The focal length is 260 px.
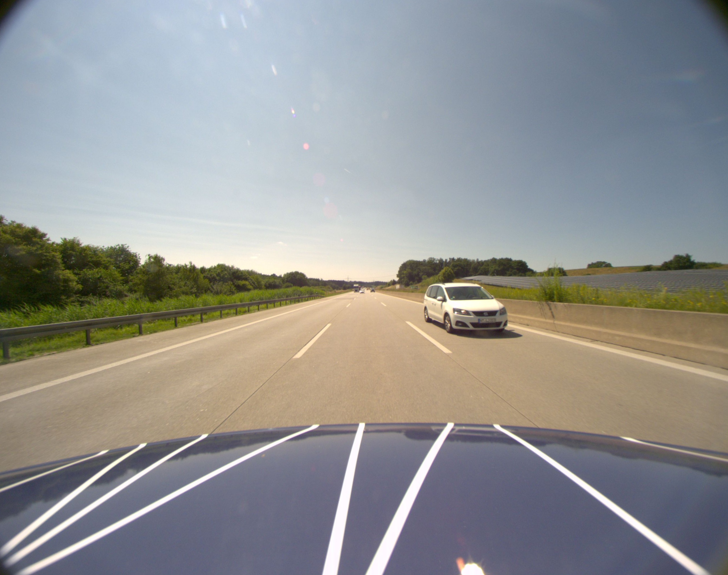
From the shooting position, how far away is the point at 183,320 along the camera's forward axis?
14.7 meters

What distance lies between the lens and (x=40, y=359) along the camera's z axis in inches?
286

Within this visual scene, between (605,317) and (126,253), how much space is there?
55893 millimetres

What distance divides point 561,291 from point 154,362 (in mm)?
12526

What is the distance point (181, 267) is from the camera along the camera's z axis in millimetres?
44290

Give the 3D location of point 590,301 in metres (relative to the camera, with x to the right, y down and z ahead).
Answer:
(7.34, 0.46, 8.56)

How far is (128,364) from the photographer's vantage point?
6239 millimetres

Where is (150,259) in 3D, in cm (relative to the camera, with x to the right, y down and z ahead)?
(-3037, -387, 3695)

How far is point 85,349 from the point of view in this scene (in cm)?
843

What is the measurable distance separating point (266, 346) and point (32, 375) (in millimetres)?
4865

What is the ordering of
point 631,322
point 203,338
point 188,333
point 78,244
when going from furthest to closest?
1. point 78,244
2. point 188,333
3. point 203,338
4. point 631,322

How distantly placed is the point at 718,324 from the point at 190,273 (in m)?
54.1

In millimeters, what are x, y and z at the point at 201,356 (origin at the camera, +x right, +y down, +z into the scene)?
(-4314, 1843, 6870)

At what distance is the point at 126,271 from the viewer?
39.0 metres

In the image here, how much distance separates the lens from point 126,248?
40.4 meters

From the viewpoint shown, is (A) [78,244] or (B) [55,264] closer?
(B) [55,264]

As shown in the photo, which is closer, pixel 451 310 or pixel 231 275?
pixel 451 310

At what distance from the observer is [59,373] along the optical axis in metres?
5.67

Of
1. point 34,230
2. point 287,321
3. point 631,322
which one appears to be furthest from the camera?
point 34,230

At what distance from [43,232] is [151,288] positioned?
36.3 feet

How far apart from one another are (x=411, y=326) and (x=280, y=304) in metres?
24.3

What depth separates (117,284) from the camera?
34.7 metres

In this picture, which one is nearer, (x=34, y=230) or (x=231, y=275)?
(x=34, y=230)
